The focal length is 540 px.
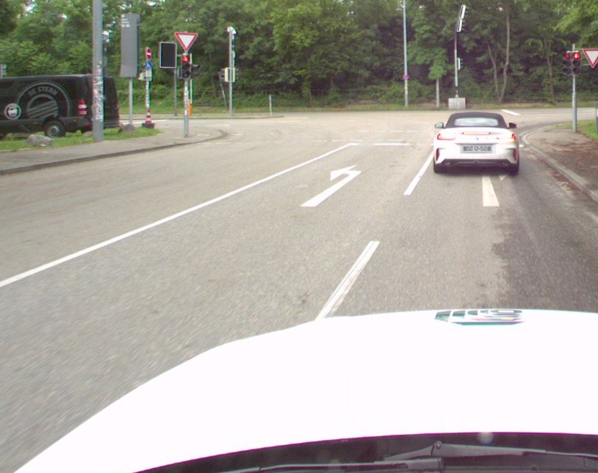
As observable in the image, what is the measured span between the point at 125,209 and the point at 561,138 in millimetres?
14121

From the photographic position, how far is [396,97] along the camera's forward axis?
45811 mm

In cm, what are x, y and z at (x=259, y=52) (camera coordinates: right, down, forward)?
(-366, -1621, 5015)

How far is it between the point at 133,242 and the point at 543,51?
4246cm

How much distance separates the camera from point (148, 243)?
690cm

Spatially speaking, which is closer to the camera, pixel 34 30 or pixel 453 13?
pixel 453 13

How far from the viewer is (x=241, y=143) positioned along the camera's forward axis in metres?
20.7

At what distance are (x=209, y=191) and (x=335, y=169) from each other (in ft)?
10.1

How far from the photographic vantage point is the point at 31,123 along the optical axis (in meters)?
22.3

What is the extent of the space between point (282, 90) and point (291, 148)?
32.5 m

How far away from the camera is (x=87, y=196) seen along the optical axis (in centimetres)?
1063

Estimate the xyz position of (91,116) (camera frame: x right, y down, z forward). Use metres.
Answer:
(-7.24, -4.45, 22.44)

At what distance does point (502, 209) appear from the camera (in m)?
7.17

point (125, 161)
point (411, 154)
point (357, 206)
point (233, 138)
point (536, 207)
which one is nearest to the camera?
point (536, 207)

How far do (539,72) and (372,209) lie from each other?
39.9 metres

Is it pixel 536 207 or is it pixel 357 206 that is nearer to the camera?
pixel 536 207

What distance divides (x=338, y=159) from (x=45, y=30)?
50693 millimetres

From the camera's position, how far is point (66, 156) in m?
16.5

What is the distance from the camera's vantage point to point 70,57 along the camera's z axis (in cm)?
5274

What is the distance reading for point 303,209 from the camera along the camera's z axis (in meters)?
8.08

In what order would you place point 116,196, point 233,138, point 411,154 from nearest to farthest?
point 116,196 → point 411,154 → point 233,138

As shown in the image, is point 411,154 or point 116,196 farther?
point 411,154

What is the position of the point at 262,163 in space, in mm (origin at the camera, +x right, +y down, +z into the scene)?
(-821, -1743, 14067)
